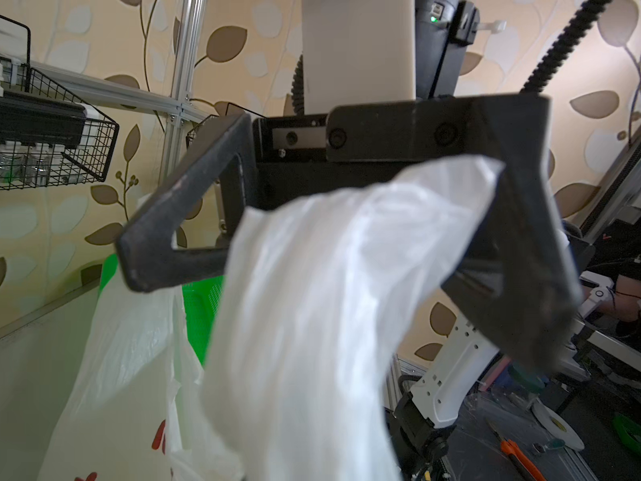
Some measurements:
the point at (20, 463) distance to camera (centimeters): 30.5
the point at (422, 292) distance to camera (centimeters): 6.2
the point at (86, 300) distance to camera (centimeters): 54.0
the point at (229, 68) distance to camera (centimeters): 65.8
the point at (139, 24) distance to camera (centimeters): 50.9
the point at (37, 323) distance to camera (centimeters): 45.4
